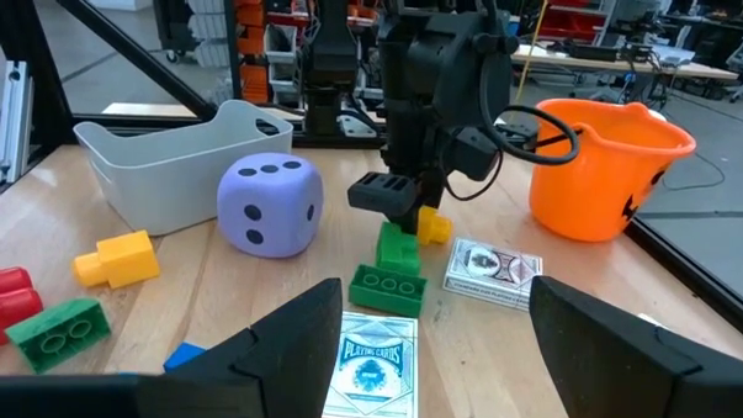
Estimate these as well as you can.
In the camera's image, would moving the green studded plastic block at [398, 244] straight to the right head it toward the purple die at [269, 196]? No.
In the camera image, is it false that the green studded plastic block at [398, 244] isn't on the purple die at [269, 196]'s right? Yes.
